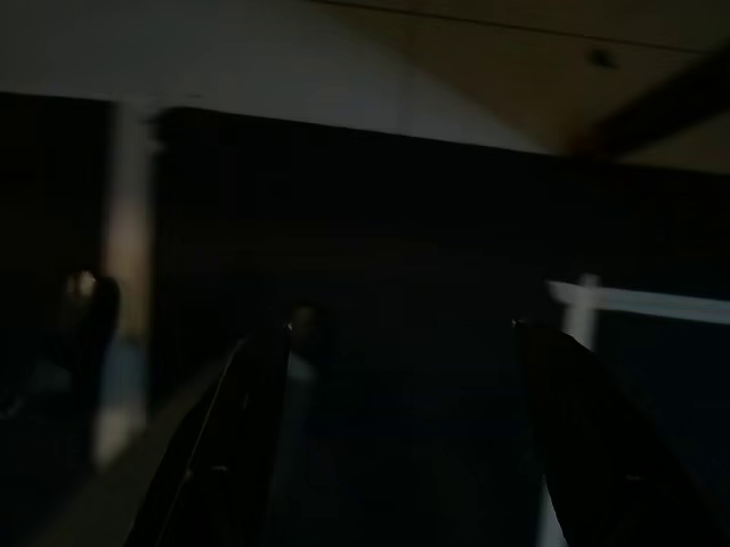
camera to point <449, 26> distance pls
(Unit: centimetres) Leave out the unit.
=> 67.1
camera to point <597, 336> distance pls
(Unit: centimetres) Leave out the unit.
=> 61.2
camera to point <134, 270> distance pls
(Unit: centimetres) Leave out the unit.
=> 62.5
camera to point <550, 311> distance pls
(Unit: centimetres) Leave out the unit.
=> 61.6
camera to point <592, 320> distance pls
(Unit: centimetres) Leave out the unit.
=> 61.4
camera to point <308, 303> distance pls
(Unit: centimetres) Leave out the unit.
=> 62.0
Camera distance of point <147, 189> in centimetres? Leave out the unit.
=> 63.3
If you stretched a string from point <147, 189> straight to point <308, 303>, how long would it be in centimetres? Leave out the unit.
=> 27.6
